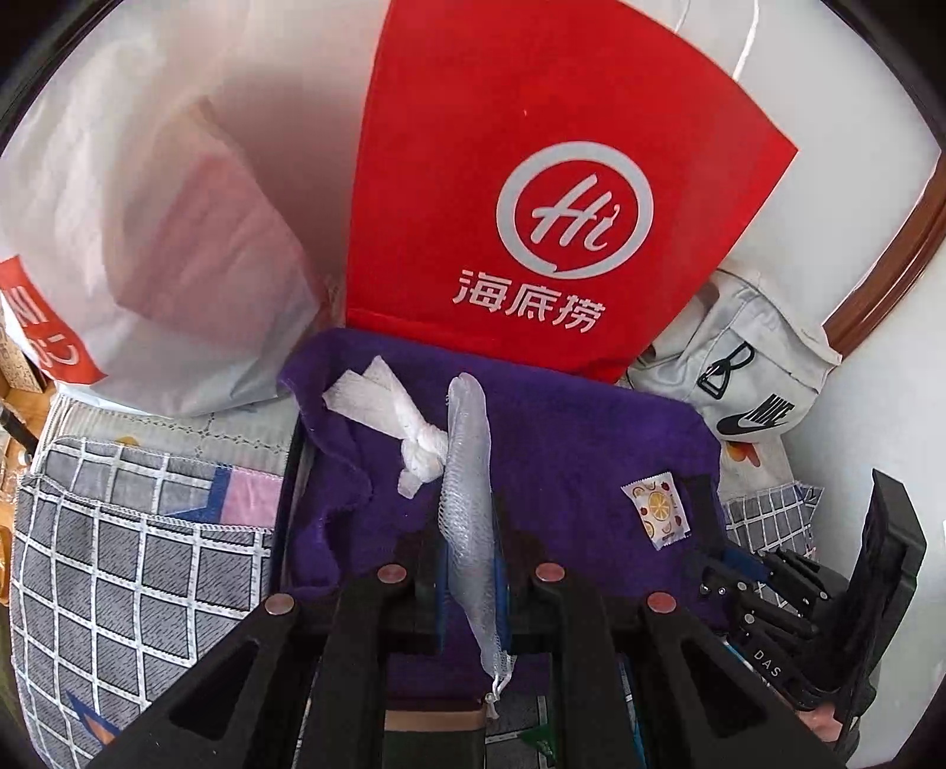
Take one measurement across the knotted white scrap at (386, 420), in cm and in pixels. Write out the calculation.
Actual size: about 9.0 cm
Opposite edges: (345, 371), (436, 478)
Size in the image = sqrt((436 - 345)^2 + (478 - 371)^2) = 140 px
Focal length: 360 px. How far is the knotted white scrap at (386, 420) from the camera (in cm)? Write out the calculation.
Distance from the camera = focal length * actual size / size in the image = 360 * 9.0 / 140 = 23.1 cm
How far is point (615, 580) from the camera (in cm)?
22.6
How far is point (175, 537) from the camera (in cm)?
15.6
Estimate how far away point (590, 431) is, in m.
0.285
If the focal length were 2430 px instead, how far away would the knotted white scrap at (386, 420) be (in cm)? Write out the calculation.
Distance from the camera = focal length * actual size / size in the image = 2430 * 9.0 / 140 = 156.2 cm
